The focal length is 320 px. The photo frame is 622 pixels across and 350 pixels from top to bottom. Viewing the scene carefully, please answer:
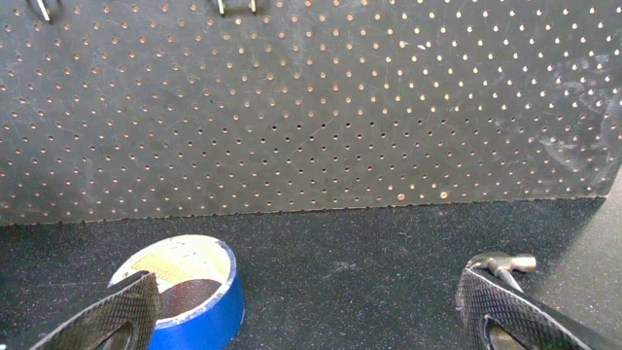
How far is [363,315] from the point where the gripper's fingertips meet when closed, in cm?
18.1

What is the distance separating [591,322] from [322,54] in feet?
1.01

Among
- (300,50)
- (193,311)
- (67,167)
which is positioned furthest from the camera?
(67,167)

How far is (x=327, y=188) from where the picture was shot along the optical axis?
36.0 centimetres

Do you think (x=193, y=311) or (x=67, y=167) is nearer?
(x=193, y=311)

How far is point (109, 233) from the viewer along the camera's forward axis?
1.159 ft

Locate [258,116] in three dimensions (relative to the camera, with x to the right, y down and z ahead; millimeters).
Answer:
(-52, -63, 322)

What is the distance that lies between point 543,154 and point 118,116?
0.45 m

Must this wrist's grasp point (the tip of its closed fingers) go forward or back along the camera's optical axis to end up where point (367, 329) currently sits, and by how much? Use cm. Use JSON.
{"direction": "forward", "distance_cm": 14.5}

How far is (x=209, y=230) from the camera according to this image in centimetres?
35.2

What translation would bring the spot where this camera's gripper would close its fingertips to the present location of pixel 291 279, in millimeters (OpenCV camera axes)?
(-17, 62, 191)

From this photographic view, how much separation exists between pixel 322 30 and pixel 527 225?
0.29 m

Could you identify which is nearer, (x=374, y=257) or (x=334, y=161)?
(x=374, y=257)

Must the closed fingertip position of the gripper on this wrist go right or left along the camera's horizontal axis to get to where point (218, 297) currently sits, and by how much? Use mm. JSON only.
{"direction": "left", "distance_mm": 66}

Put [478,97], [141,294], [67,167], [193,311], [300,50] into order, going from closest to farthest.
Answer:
[141,294]
[193,311]
[300,50]
[478,97]
[67,167]

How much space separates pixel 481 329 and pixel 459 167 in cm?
29.2

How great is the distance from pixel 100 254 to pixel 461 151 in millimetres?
393

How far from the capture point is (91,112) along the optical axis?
1.057 ft

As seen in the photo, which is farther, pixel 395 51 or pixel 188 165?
pixel 188 165

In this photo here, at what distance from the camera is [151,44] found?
29.5 centimetres

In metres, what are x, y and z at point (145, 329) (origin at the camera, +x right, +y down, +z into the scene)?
(-0.046, 0.043, 0.089)

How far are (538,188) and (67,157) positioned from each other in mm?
527

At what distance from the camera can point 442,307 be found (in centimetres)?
25.8

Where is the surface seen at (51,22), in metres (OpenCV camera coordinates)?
(-0.235, -0.141, 0.287)

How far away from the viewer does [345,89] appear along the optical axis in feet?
1.02

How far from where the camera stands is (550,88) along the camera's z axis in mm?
313

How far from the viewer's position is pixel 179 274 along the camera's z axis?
0.29m
